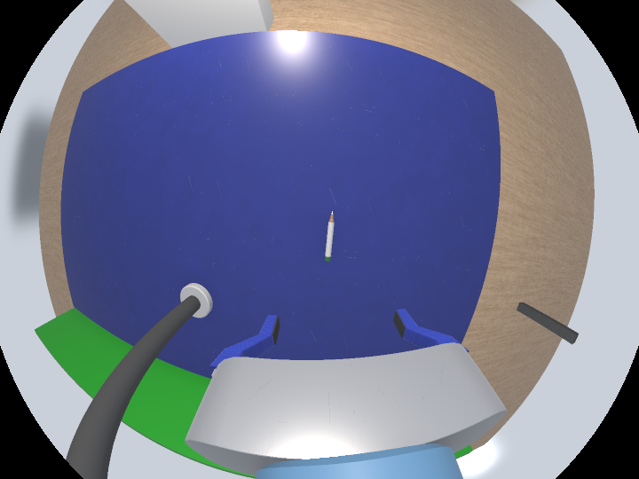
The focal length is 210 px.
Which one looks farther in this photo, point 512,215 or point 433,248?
point 512,215

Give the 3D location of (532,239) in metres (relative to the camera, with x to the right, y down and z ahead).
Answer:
(1.961, 0.004, 1.218)

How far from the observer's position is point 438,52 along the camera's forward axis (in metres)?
0.97

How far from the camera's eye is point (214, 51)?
35.1cm

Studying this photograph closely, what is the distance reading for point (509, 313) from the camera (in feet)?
4.35

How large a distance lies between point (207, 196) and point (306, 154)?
0.24 metres

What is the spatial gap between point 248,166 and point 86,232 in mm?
708

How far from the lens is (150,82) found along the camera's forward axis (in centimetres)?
35.3

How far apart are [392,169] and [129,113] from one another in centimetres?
78.0

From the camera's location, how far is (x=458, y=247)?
44.6 cm

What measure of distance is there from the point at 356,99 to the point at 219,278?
51.6cm

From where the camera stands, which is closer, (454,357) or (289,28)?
(454,357)

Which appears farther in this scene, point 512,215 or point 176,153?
point 512,215

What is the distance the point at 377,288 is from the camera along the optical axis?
456 millimetres

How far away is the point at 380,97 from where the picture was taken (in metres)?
0.39

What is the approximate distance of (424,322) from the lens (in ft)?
1.56

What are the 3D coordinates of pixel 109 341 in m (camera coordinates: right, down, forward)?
(-0.824, 0.399, 0.450)
